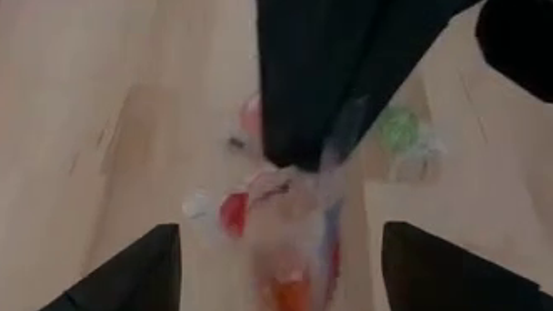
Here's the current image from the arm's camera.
Question: What is the depth value of pixel (109, 106) in m? Round it. Use a full sentence.
Answer: The camera sees pixel (109, 106) at a depth of 0.32 m.

Question: Which has the larger depth value, pixel (151, 0) or pixel (468, 239)? Use a full sentence.
Answer: Depth comparison of pixel (151, 0) and pixel (468, 239): the farther is pixel (151, 0).

Question: Is the camera more than 0.68 m away from pixel (60, 127)? Return a boolean.
Answer: false

Question: Where along the depth axis is pixel (199, 233), counting from the camera in m? Round it. Use a full sentence.
Answer: The z-distance from the camera to pixel (199, 233) is 0.27 m.

Question: How far back from the lens is pixel (97, 119) in m? Round it. Use a full sentence.
Answer: Pixel (97, 119) appears at a camera distance of 0.31 m.

